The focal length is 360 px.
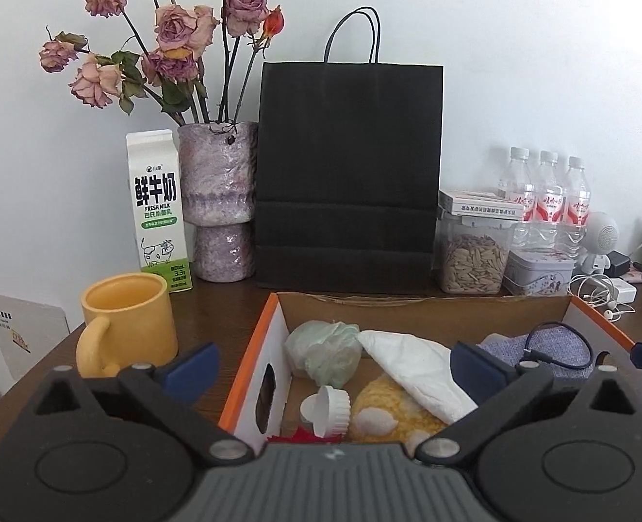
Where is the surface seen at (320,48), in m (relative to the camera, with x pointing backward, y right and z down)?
(-0.518, -0.004, -0.344)

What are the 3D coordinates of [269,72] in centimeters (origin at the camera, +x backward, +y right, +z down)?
(-44.7, -7.3, -25.8)

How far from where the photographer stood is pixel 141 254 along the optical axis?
0.460m

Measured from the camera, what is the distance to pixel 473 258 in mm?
488

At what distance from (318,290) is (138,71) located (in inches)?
16.88

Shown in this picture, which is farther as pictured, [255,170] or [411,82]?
[255,170]

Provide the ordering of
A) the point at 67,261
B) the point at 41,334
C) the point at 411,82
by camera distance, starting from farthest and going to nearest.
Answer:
1. the point at 41,334
2. the point at 67,261
3. the point at 411,82

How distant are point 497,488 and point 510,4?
2.327ft

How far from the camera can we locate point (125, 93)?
40.3cm

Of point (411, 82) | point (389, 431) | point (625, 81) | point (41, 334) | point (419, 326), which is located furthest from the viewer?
point (41, 334)

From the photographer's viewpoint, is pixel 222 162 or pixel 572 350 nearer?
pixel 572 350

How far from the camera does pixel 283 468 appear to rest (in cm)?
5.4

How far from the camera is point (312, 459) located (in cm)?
5.7

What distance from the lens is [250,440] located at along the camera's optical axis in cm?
19.9

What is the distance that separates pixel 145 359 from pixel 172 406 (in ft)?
0.926

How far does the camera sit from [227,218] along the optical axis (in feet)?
1.641

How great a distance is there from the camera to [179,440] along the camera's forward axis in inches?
2.47

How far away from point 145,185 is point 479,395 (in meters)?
0.460

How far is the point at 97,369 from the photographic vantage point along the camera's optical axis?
25.3 cm

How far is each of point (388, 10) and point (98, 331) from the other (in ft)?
1.976

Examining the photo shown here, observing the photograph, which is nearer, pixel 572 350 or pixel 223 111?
pixel 572 350

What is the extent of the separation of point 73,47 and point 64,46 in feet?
0.057

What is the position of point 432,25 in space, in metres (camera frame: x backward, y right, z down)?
(-0.489, 0.182, -0.392)
